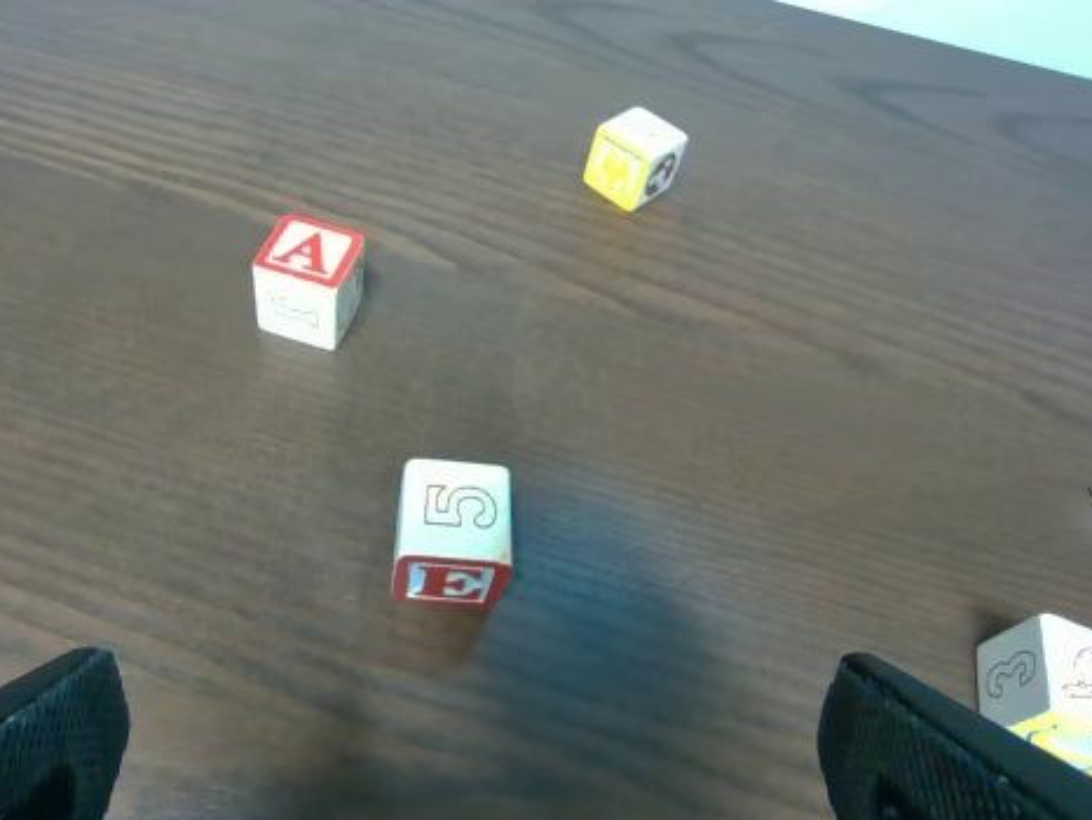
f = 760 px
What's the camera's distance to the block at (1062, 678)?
20.4 centimeters
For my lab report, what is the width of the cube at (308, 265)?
3.7 centimeters
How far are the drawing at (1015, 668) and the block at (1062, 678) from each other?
1.4 centimeters
